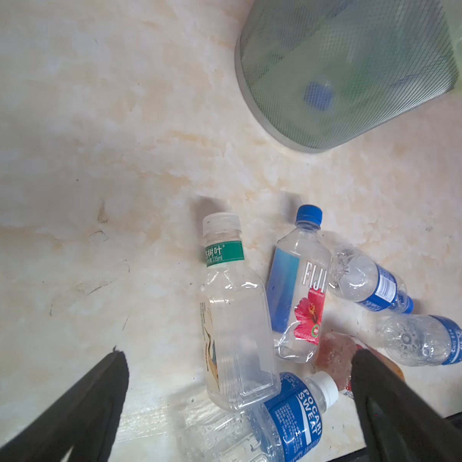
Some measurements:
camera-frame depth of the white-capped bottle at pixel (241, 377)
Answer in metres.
0.221 m

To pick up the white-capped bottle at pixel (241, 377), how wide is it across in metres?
0.064 m

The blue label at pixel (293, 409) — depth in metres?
0.233 m

